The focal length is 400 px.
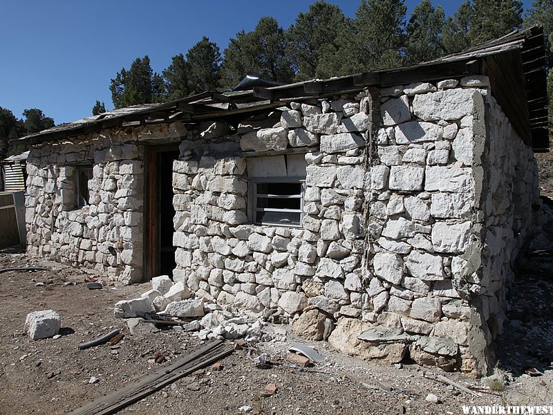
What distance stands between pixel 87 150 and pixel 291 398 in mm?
6618

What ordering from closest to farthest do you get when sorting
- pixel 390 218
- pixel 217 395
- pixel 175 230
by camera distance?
pixel 217 395 → pixel 390 218 → pixel 175 230

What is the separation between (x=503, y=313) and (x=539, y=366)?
0.95m

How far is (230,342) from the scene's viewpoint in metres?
4.58

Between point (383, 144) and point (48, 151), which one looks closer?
point (383, 144)

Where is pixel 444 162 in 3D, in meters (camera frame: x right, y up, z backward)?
(1.66, 0.44, -3.93)

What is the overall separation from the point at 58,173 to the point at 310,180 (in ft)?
21.3

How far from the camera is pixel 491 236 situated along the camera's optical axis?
4.30 metres

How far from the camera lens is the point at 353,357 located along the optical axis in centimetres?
422

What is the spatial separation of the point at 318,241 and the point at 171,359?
2054 mm

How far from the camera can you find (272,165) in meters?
5.36

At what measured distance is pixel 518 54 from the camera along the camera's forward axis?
18.9ft

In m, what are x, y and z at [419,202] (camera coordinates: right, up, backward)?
(1.46, 0.05, -4.06)

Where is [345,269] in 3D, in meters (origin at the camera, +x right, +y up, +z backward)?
(0.78, -0.70, -4.54)

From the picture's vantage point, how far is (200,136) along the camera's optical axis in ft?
19.7

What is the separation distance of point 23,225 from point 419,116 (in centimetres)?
1054

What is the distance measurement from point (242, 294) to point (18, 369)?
2.60m

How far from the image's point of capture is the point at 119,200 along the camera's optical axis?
7.08 m

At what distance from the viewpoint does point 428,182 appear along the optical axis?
4.00 m

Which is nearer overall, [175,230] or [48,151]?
[175,230]

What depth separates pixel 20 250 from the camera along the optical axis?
10.1 m

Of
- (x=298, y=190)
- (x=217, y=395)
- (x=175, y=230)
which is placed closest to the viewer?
(x=217, y=395)

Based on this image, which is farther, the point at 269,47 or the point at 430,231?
the point at 269,47
